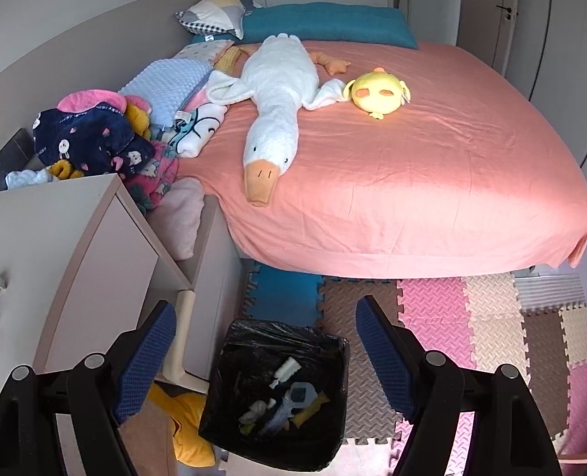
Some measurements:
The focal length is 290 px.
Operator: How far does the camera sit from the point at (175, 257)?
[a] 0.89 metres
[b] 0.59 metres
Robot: [b]
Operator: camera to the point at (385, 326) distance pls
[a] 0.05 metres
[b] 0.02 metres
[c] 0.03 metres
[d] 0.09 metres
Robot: [d]
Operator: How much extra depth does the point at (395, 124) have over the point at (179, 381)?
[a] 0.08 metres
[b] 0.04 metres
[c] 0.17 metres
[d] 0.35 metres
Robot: [d]
